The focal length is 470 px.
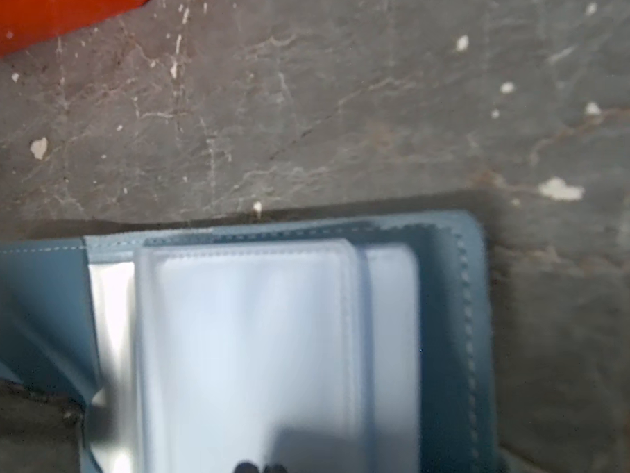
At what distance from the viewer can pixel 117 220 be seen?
0.422 ft

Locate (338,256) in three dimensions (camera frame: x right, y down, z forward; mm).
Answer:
(4, 3, 90)

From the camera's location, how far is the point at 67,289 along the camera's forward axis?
12.7 centimetres

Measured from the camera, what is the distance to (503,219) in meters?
0.092

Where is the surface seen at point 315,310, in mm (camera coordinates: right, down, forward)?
(-1, 13, 92)

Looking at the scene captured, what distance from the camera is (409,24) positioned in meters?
0.098

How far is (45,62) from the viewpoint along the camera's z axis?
140 millimetres

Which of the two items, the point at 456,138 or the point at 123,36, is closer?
the point at 456,138

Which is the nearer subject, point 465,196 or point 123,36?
point 465,196

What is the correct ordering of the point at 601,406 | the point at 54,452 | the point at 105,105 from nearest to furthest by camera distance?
the point at 601,406, the point at 54,452, the point at 105,105

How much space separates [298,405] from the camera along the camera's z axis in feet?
0.310

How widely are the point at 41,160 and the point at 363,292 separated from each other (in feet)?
0.378

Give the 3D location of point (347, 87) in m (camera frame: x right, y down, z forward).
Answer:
(0.006, -0.031, 0.103)

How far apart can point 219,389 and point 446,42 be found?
0.084 meters

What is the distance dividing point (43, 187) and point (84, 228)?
0.023 metres

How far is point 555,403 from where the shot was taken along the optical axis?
89mm

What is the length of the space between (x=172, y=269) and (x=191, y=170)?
0.083 ft

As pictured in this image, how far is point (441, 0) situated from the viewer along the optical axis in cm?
9.5

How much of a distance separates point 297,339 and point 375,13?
0.217 feet

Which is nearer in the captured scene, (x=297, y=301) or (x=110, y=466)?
(x=297, y=301)

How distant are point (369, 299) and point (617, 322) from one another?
0.041 meters

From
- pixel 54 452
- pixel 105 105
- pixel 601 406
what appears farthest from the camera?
pixel 105 105

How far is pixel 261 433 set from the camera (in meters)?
0.099
